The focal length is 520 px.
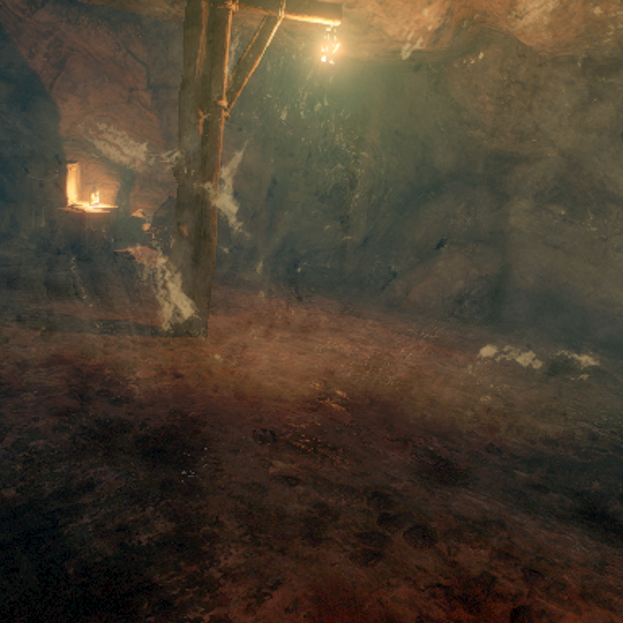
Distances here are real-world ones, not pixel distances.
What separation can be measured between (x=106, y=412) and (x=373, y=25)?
7.03m

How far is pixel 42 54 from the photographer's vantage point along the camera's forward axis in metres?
12.7

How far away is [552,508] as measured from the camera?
4.09 metres

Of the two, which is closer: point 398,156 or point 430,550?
point 430,550

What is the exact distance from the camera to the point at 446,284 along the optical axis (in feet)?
33.2

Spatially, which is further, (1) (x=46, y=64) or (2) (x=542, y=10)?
(1) (x=46, y=64)

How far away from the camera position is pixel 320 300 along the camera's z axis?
9816 millimetres

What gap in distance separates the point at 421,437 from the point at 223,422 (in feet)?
6.24

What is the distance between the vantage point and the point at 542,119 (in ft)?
30.9

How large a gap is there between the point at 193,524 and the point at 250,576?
23.4 inches

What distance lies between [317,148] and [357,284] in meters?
4.74

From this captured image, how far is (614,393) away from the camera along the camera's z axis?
22.0 ft

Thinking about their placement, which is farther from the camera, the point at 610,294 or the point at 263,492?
the point at 610,294

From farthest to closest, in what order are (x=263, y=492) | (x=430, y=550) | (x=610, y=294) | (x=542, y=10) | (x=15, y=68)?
1. (x=15, y=68)
2. (x=610, y=294)
3. (x=542, y=10)
4. (x=263, y=492)
5. (x=430, y=550)

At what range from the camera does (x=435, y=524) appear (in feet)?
11.4

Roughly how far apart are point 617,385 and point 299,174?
903 centimetres

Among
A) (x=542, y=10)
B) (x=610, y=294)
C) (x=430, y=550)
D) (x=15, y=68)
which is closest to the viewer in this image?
(x=430, y=550)

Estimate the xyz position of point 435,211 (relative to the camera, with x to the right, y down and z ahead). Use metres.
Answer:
(2.82, -2.22, 11.76)

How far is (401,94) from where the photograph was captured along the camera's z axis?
454 inches

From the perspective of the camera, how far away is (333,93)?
12.0 metres

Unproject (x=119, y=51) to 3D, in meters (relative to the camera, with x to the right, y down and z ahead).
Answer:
(-4.70, -6.35, 13.21)

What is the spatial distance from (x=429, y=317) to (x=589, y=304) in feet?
11.0

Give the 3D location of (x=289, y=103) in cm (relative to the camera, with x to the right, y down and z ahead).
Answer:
(-57, -560, 1437)
